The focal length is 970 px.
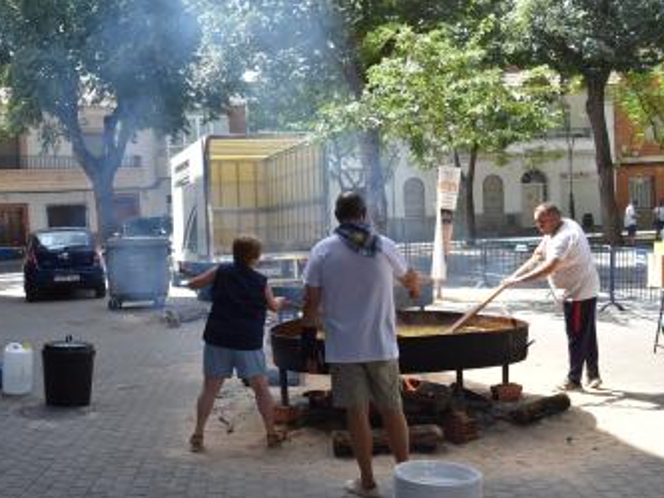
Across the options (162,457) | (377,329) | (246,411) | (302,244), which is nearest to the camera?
(377,329)

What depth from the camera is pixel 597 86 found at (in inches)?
1191

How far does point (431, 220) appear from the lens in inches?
2033

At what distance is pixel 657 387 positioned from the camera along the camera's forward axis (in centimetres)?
972

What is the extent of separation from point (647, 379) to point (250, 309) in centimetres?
489

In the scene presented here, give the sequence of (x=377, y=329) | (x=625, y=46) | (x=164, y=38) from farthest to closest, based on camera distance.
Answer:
(x=164, y=38), (x=625, y=46), (x=377, y=329)

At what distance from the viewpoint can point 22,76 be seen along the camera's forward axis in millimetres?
32602

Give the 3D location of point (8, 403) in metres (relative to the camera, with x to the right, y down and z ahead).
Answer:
(-3.24, 1.55, 9.37)

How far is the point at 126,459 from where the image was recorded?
7.20 m

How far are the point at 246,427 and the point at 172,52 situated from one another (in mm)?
26765

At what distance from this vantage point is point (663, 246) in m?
11.8

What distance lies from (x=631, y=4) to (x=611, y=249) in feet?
42.9

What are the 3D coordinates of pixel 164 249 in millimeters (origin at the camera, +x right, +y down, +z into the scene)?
(-3387, 17, 19338)

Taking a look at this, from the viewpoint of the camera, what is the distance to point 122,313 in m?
18.5

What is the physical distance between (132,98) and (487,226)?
25342 mm

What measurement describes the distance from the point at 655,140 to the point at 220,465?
153ft

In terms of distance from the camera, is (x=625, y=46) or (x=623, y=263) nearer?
(x=623, y=263)

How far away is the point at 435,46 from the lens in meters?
16.4

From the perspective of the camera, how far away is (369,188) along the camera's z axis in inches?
770

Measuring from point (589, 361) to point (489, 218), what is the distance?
1781 inches

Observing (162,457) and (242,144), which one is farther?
(242,144)

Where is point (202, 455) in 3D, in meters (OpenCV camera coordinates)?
(-1.00, 1.59, 7.31)

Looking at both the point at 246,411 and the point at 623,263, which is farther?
the point at 623,263
